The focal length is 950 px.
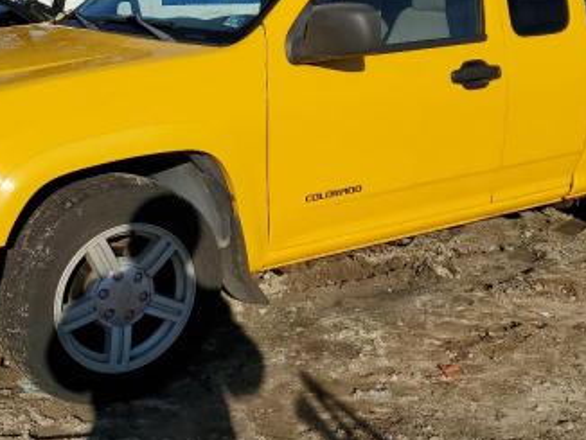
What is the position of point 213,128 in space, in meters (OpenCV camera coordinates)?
(-0.30, -0.35, 3.60)

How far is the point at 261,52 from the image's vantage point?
3708 millimetres

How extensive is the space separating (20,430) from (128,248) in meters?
0.76

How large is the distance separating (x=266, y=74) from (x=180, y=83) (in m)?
0.37

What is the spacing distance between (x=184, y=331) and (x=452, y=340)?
1.30 metres

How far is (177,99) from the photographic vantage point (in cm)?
352

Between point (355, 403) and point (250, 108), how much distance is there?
48.1 inches

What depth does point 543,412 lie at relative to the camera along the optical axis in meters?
3.72

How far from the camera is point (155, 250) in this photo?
142 inches

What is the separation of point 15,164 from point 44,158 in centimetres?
10

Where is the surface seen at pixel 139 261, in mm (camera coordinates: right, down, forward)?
(-581, 156, 3599)

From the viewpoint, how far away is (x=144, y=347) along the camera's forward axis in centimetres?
371

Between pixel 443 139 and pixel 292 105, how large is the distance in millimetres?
851

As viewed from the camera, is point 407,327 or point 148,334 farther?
point 407,327

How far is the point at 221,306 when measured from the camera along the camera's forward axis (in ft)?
15.4

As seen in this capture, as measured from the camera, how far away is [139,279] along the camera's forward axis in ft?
11.8

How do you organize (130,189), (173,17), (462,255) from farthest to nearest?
(462,255), (173,17), (130,189)

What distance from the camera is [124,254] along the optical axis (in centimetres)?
359

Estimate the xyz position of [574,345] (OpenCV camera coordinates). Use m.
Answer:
(1.27, 0.57, 4.32)

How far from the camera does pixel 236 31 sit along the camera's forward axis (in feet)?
12.4

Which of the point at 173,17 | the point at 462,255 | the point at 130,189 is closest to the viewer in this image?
the point at 130,189

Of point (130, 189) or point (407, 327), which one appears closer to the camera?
point (130, 189)

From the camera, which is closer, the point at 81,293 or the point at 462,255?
the point at 81,293
